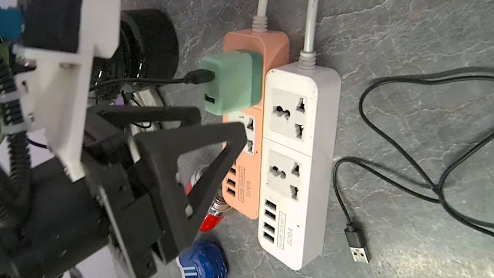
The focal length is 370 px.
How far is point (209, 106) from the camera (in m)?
0.29
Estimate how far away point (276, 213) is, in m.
0.32
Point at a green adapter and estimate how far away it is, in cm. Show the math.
Pixel: (234, 89)
Opposite edges: (230, 51), (236, 111)
Apparent span = sqrt((236 - 230)^2 + (111 - 51)^2) = 60 px
Real span ≈ 4.4 cm
Distance = focal length * real span / apparent span = 370 * 4.4 / 60 = 27.1 cm
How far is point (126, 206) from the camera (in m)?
0.18
